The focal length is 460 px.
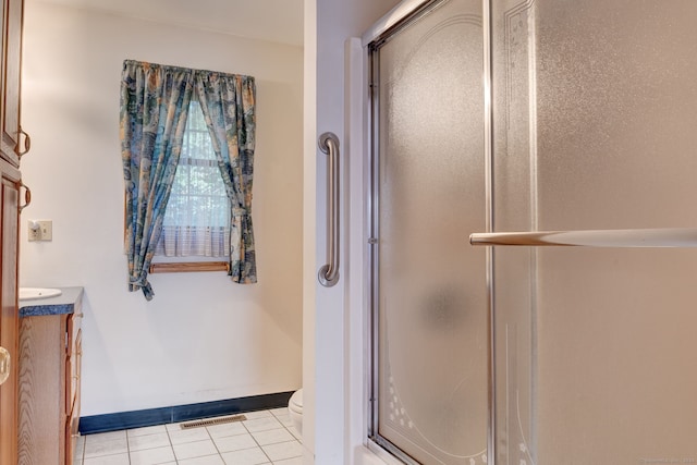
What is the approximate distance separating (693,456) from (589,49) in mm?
764

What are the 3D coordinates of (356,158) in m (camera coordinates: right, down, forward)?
(0.03, -0.27, 1.68)

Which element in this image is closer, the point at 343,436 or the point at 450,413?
the point at 450,413

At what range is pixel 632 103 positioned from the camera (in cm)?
86

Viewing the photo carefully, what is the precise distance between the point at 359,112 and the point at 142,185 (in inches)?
66.1

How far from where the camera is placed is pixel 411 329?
1483mm

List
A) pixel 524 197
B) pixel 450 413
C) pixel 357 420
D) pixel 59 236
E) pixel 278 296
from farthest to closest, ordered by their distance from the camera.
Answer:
1. pixel 278 296
2. pixel 59 236
3. pixel 357 420
4. pixel 450 413
5. pixel 524 197

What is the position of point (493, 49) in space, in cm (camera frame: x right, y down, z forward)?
(36, -45, 115)

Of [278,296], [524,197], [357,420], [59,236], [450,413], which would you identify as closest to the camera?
[524,197]

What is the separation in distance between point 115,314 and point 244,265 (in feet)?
2.64

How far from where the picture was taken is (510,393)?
109 centimetres

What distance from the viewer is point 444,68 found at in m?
1.36

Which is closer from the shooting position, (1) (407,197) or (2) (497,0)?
(2) (497,0)

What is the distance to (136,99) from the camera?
281 centimetres

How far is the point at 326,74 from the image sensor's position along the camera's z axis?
65.7 inches

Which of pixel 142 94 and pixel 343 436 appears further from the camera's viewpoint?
pixel 142 94

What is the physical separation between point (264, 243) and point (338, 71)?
1.70 metres

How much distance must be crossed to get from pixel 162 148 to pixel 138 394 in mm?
1505

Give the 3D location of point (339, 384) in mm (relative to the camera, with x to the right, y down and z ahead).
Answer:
(-33, 546, 1665)

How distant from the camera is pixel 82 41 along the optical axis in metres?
2.75

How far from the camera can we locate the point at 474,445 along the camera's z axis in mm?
1205

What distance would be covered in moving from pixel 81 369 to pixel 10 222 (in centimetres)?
166

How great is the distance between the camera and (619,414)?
0.87 meters
